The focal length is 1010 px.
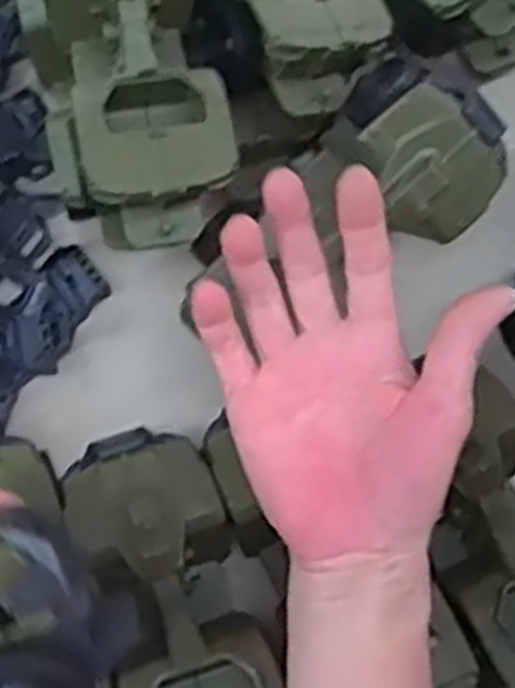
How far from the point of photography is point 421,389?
0.38m

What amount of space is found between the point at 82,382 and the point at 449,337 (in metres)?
0.29

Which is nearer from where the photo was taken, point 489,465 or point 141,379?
point 489,465

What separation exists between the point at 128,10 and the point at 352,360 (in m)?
0.24

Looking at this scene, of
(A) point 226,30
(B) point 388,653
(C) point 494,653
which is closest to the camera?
(B) point 388,653

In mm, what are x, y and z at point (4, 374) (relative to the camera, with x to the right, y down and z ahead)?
(-149, 18, 588)

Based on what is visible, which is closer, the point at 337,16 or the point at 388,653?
the point at 388,653

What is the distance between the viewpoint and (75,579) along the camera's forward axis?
12.72 inches

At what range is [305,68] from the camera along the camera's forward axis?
0.55 meters

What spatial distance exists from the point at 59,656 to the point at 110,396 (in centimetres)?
30.2

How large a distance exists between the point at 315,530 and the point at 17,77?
1.355 ft

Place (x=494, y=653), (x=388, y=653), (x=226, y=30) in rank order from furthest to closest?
(x=226, y=30), (x=494, y=653), (x=388, y=653)

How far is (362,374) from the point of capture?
0.40 meters

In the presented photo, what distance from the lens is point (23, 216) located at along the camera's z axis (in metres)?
0.62

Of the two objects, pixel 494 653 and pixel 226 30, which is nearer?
pixel 494 653

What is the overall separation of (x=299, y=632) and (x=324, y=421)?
3.19 inches

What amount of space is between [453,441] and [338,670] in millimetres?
95

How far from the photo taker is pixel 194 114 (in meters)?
0.53

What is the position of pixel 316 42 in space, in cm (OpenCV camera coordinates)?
(2.9, -15.4, 52.6)

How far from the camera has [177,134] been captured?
51.6 centimetres

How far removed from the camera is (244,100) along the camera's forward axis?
0.57 meters

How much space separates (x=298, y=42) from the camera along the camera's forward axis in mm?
523

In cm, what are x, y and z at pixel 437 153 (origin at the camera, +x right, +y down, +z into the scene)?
(8.9, -9.5, 51.9)
